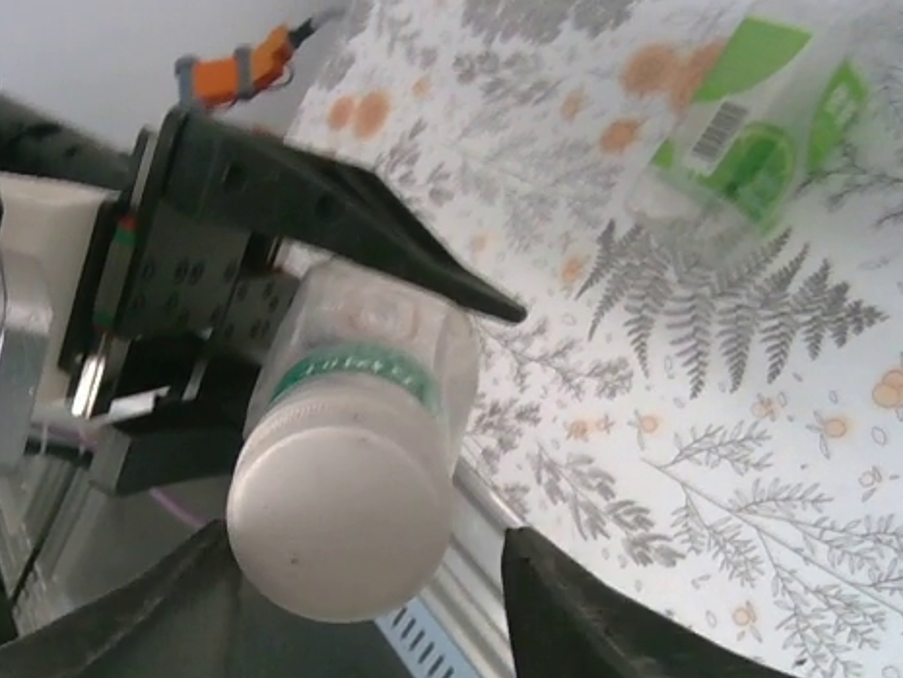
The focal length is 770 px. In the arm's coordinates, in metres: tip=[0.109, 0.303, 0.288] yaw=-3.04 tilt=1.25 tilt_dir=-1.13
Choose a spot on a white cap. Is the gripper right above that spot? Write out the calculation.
White cap: at (340, 490)
Where the gripper would land: (371, 542)
Offset right in the image ≈ 0.011 m (as if seen from straight overhead; perspective puts the point's pixel left of the landing spot)
Offset up in the image ≈ 0.006 m
Image right, in the arm's axes = (cos(yaw), sin(yaw)) = (cos(-3.04), sin(-3.04)) = (-0.995, -0.101)
Image up, in the arm's axes = (-sin(yaw), cos(yaw)) = (0.101, -0.995)
Move = offset right × image right + offset up × image up = 0.011 × (-0.995, -0.101) + 0.006 × (0.101, -0.995) = (-0.010, -0.007) m
Target = tip + move = (0.109, 0.303) + (-0.010, -0.007) = (0.099, 0.296) m
Distance to move = √((-0.010)² + (-0.007)²) = 0.012 m
Lined up (within 0.02 m)? 0.012 < 0.02, so yes
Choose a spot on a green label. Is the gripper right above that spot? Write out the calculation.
Green label: at (379, 360)
Where the gripper would land: (371, 542)
Offset right in the image ≈ -0.010 m
Offset up in the image ≈ 0.042 m
Image right, in the arm's axes = (cos(yaw), sin(yaw)) = (cos(-3.04), sin(-3.04)) = (-0.995, -0.101)
Image up, in the arm's axes = (-sin(yaw), cos(yaw)) = (0.101, -0.995)
Move = offset right × image right + offset up × image up = -0.010 × (-0.995, -0.101) + 0.042 × (0.101, -0.995) = (0.014, -0.041) m
Target = tip + move = (0.109, 0.303) + (0.014, -0.041) = (0.123, 0.262) m
Distance to move = √(0.014² + (-0.041)²) = 0.043 m
Lined up (within 0.02 m)? 0.043 ≥ 0.02, so no
